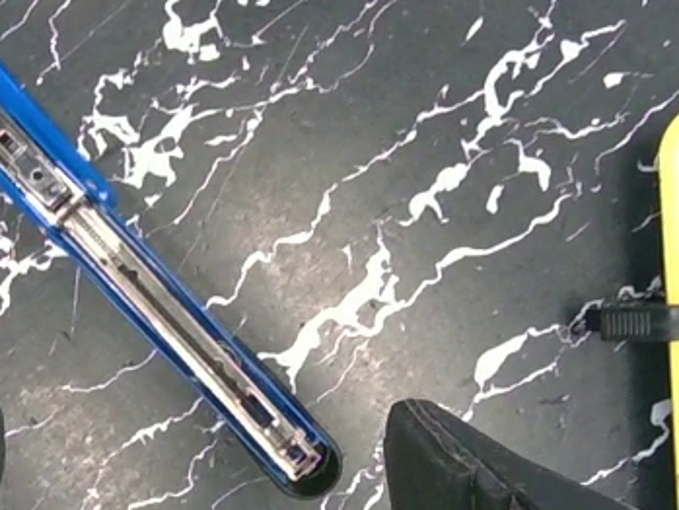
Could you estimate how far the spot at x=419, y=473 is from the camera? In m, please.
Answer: Close to 0.128 metres.
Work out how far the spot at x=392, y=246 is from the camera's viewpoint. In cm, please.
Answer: Roughly 31.6 centimetres.
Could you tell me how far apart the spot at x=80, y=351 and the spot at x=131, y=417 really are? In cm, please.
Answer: About 3.4 centimetres, straight-line.
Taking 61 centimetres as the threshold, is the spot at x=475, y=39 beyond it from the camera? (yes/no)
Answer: no
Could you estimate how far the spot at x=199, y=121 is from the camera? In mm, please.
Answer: Approximately 312 millimetres.
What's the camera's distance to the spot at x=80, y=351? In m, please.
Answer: The depth is 0.298 metres.
